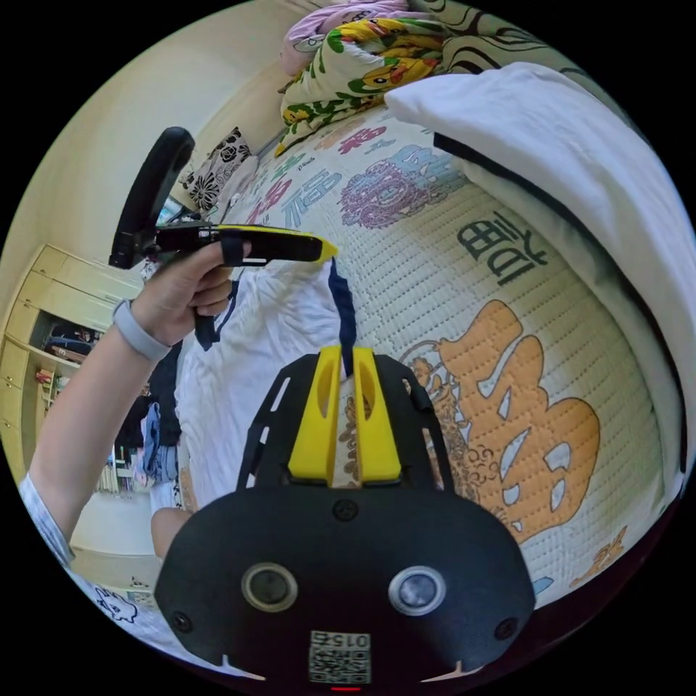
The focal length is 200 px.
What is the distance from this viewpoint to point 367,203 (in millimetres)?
209

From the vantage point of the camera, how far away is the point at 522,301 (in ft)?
0.345

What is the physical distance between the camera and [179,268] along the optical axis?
13.1 centimetres

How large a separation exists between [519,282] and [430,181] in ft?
0.503

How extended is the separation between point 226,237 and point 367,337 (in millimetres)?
152

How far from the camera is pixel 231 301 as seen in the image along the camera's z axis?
0.348 meters

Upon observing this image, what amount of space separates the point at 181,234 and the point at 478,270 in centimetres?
24.6

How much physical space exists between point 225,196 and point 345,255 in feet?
4.499

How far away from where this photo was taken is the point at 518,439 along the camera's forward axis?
90 mm

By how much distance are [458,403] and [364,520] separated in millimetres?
100

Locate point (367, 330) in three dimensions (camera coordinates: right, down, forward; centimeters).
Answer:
(1.6, -1.8, 16.8)

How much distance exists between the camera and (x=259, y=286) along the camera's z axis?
11.67 inches

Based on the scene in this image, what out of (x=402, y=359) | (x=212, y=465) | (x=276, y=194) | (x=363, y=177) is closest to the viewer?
(x=402, y=359)

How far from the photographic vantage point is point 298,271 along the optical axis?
0.803ft

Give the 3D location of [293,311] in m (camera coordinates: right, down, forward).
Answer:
(-0.064, -0.048, 0.231)

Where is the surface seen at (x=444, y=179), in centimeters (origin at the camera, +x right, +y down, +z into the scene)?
(10.3, -18.5, 15.8)

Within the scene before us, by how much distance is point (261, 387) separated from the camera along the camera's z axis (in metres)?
0.233

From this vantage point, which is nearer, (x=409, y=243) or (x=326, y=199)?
(x=409, y=243)

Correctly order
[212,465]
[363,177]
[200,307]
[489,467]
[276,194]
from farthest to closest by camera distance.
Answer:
[276,194] > [212,465] > [363,177] > [200,307] > [489,467]

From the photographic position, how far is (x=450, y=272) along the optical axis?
0.139 meters

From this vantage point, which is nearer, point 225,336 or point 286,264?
point 286,264

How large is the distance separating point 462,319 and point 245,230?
191mm

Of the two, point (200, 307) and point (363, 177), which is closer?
point (200, 307)
